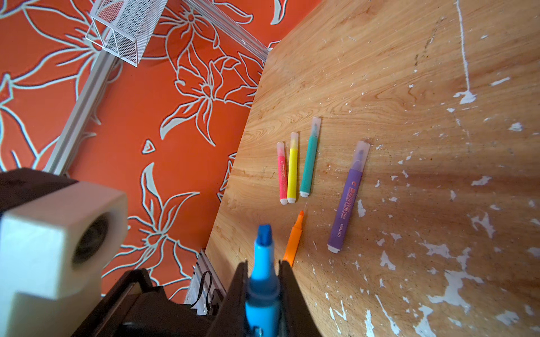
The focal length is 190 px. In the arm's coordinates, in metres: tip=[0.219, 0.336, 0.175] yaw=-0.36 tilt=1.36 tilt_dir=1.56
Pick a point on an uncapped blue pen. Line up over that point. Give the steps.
Uncapped blue pen: pixel (264, 250)
Where the gripper would land: (261, 270)
Offset right in the picture ≈ 0.023 m
Offset up in the picture ≈ 0.001 m
Picture right, in the arm's axes = (cos(yaw), sin(yaw)) = (cos(-0.36), sin(-0.36)) = (0.936, -0.352)
Picture up, in the arm's axes = (-sin(yaw), cos(yaw)) = (0.352, 0.936)
Move = offset right · picture right + offset up · picture up = 0.023 · (0.936, -0.352) + 0.001 · (0.352, 0.936) = (0.022, -0.007) m
Target = tip + move = (0.219, 0.336) + (0.022, -0.007) = (0.241, 0.329) m
Distance to move = √(0.022² + (-0.007)²) = 0.023 m
Already lined up (within 0.02 m)? 0.023 ≥ 0.02, so no
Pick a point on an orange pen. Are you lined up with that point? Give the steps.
Orange pen: pixel (294, 236)
Where the gripper would land: (261, 270)
Offset right in the picture ≈ -0.128 m (measured in the arm's xy plane; from this camera angle, the point appears right of the landing spot)
Offset up in the picture ≈ 0.083 m
Picture right, in the arm's axes = (cos(yaw), sin(yaw)) = (cos(-0.36), sin(-0.36)) = (0.936, -0.352)
Picture up, in the arm's axes = (-sin(yaw), cos(yaw)) = (0.352, 0.936)
Move = offset right · picture right + offset up · picture up = -0.128 · (0.936, -0.352) + 0.083 · (0.352, 0.936) = (-0.091, 0.123) m
Target = tip + move = (0.219, 0.336) + (-0.091, 0.123) = (0.128, 0.459) m
Distance to move = √((-0.091)² + 0.123²) = 0.153 m
Lined up (within 0.02 m)? 0.153 ≥ 0.02, so no
